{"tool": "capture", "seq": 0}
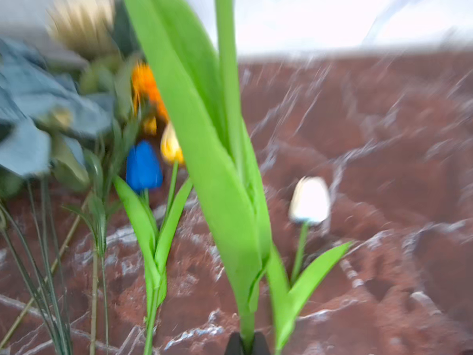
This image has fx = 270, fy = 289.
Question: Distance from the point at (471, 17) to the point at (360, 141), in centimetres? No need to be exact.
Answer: 25

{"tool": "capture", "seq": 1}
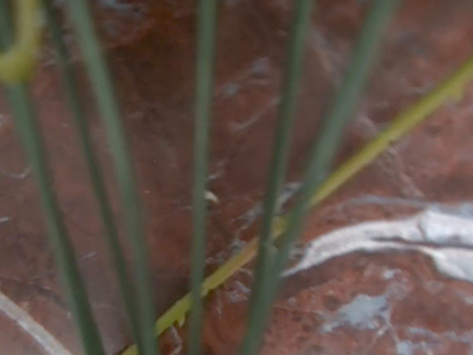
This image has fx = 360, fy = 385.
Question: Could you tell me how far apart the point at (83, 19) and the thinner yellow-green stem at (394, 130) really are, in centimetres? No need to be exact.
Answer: 8

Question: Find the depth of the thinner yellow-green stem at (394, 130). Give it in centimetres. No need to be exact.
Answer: 9

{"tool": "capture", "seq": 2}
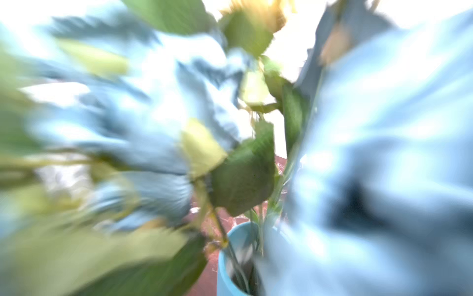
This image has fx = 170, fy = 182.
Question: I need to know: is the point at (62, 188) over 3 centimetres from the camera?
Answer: Yes.

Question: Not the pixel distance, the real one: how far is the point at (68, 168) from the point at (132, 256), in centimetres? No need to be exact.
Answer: 4

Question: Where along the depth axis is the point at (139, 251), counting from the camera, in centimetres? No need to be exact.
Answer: 6

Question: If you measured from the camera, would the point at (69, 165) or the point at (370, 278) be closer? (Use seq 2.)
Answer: point at (370, 278)

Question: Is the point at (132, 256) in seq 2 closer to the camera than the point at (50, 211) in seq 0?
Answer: Yes.

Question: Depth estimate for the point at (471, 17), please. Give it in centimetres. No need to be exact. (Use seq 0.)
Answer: 37

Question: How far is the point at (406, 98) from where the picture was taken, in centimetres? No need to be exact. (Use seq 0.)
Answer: 33

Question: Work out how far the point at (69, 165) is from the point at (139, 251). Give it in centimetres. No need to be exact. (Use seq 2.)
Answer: 4

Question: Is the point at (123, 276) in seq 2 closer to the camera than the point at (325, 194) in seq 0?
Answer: Yes.

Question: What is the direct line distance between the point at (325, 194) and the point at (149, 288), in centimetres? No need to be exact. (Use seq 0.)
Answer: 19

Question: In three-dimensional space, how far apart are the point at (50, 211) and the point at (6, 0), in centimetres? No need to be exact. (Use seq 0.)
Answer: 21

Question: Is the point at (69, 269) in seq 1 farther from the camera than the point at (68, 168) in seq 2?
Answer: Yes.

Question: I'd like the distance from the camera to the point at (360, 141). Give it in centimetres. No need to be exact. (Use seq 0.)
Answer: 31

